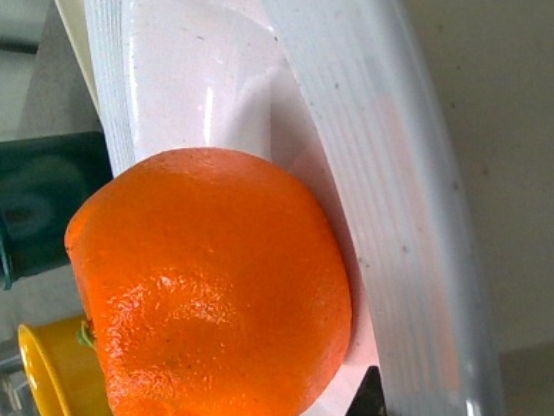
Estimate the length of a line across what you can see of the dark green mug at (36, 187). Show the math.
Actual span ≈ 6.6 cm
Edge pixels: (26, 140), (54, 267)
Span in pixels = √((54 − 26)² + (267 − 140)²) = 130 px
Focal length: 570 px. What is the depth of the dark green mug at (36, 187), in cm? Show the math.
Distance = focal length × actual span / span in pixels = 570 × 6.6 / 130 = 28.9 cm
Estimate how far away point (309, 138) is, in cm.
14.6
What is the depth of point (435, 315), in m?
0.06
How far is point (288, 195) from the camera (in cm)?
13.1
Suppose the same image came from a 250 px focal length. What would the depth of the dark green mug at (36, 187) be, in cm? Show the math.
Distance = focal length × actual span / span in pixels = 250 × 6.6 / 130 = 12.7 cm
